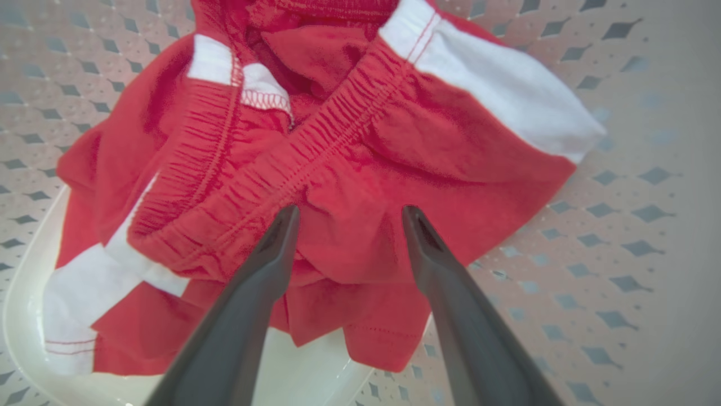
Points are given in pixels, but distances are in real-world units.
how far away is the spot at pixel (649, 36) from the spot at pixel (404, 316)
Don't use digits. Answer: Thirteen centimetres.
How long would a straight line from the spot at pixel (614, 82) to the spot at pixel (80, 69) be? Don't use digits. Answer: Twenty-one centimetres.
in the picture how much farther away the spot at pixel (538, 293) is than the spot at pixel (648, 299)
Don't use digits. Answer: Three centimetres.
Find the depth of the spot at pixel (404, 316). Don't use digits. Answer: Twelve centimetres.
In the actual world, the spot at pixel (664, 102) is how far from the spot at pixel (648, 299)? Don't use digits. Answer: Six centimetres.
